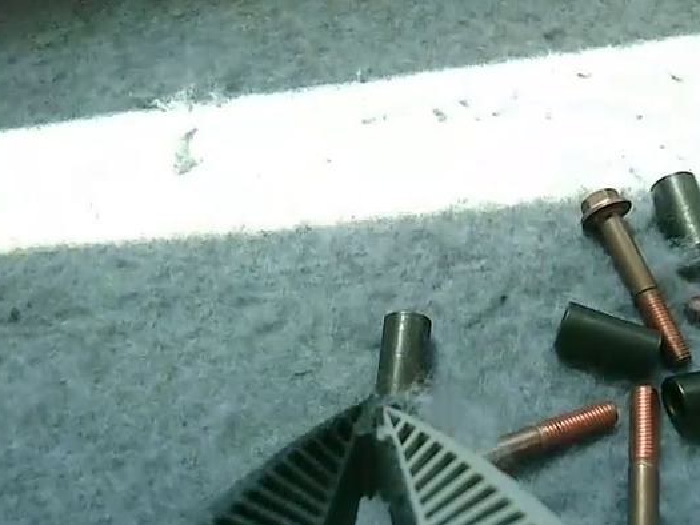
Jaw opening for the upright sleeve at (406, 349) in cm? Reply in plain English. To fit around the upright sleeve at (406, 349), the fingers should spread 1.8 cm.
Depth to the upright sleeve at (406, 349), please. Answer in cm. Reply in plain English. Seen from the camera, the upright sleeve at (406, 349) lies at a depth of 21.5 cm.
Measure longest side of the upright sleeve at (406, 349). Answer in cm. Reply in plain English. Along its longest axis, the upright sleeve at (406, 349) measures 3.0 cm.
